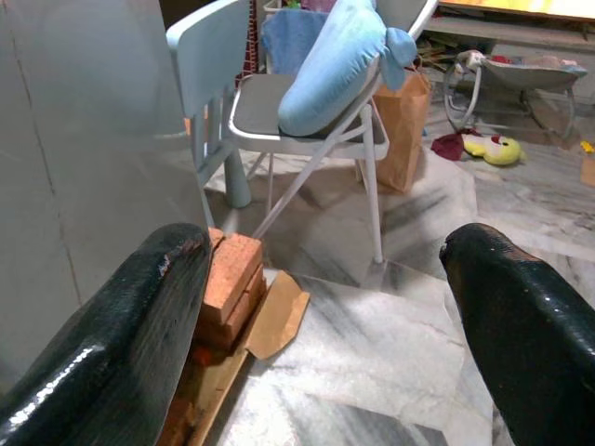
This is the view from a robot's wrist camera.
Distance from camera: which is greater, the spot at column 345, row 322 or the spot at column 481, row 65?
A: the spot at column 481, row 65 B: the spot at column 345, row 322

A

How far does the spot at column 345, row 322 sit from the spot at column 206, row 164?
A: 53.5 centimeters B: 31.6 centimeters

A

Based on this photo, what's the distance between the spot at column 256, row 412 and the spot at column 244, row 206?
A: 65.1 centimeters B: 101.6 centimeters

A

